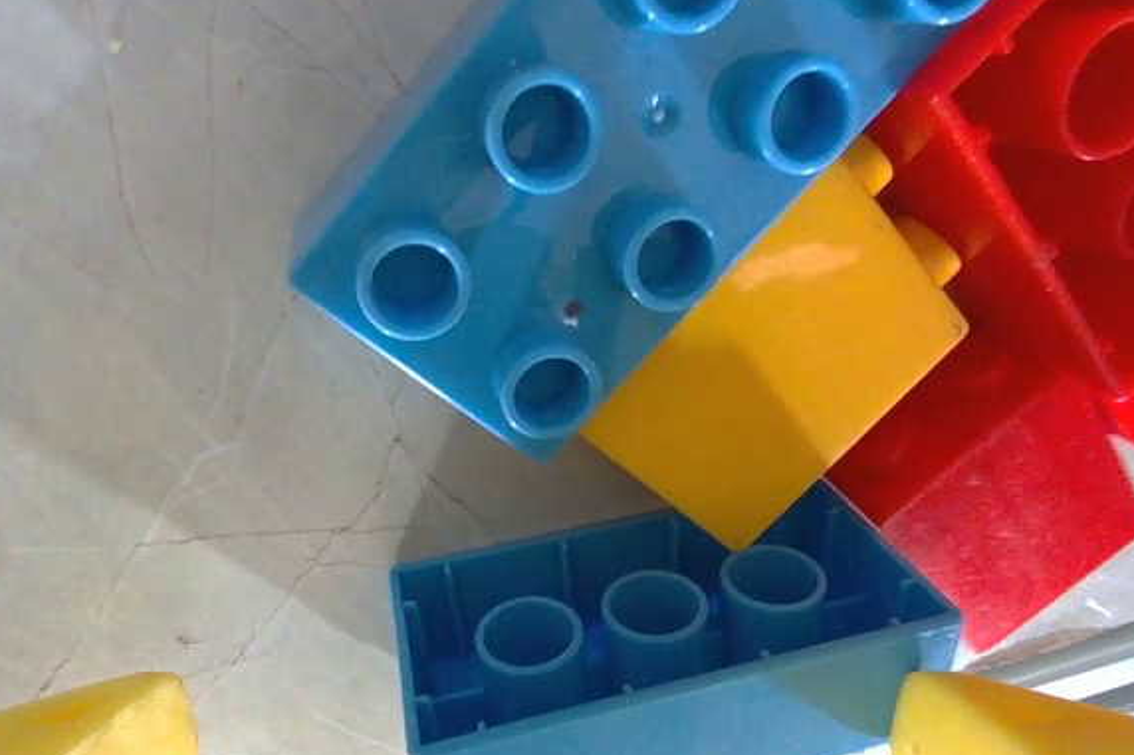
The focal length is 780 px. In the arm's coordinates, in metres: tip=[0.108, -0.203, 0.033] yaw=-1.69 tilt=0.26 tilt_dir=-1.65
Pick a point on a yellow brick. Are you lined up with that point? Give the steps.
Yellow brick: at (776, 359)
Going straight down, the gripper lands at: (542, 715)
Offset right in the image ≈ 0.027 m
Offset up in the image ≈ 0.042 m
Image right, in the arm's axes = (cos(yaw), sin(yaw)) = (cos(-1.69), sin(-1.69)) = (-0.119, -0.993)
Image up, in the arm's axes = (-sin(yaw), cos(yaw)) = (0.993, -0.119)
Move = offset right · image right + offset up · image up = 0.027 · (-0.119, -0.993) + 0.042 · (0.993, -0.119) = (0.038, -0.032) m
Target = tip + move = (0.108, -0.203) + (0.038, -0.032) = (0.146, -0.235) m
Length of the move = √(0.038² + (-0.032)²) = 0.050 m
Lined up (within 0.02 m)? 0.050 ≥ 0.02, so no
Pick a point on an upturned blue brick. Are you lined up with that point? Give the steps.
Upturned blue brick: at (677, 686)
Going straight down, the gripper lands at: (542, 715)
Offset right in the image ≈ 0.012 m
Offset up in the image ≈ 0.009 m
Image right, in the arm's axes = (cos(yaw), sin(yaw)) = (cos(-1.69), sin(-1.69)) = (-0.119, -0.993)
Image up, in the arm's axes = (-sin(yaw), cos(yaw)) = (0.993, -0.119)
Move = offset right · image right + offset up · image up = 0.012 · (-0.119, -0.993) + 0.009 · (0.993, -0.119) = (0.008, -0.013) m
Target = tip + move = (0.108, -0.203) + (0.008, -0.013) = (0.116, -0.216) m
Length of the move = √(0.008² + (-0.013)²) = 0.015 m
Lined up (within 0.02 m)? 0.015 < 0.02, so yes
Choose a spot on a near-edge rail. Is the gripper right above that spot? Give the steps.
Near-edge rail: at (1073, 682)
Going straight down, the gripper lands at: (542, 715)
Offset right in the image ≈ 0.116 m
Offset up in the image ≈ -0.045 m (as if seen from straight overhead; perspective puts the point's pixel above the landing spot)
Image right, in the arm's axes = (cos(yaw), sin(yaw)) = (cos(-1.69), sin(-1.69)) = (-0.119, -0.993)
Image up, in the arm's axes = (-sin(yaw), cos(yaw)) = (0.993, -0.119)
Move = offset right · image right + offset up · image up = 0.116 · (-0.119, -0.993) + (-0.045) · (0.993, -0.119) = (-0.058, -0.110) m
Target = tip + move = (0.108, -0.203) + (-0.058, -0.110) = (0.050, -0.313) m
Length of the move = √((-0.058)² + (-0.110)²) = 0.124 m
Lined up (within 0.02 m)? 0.124 ≥ 0.02, so no
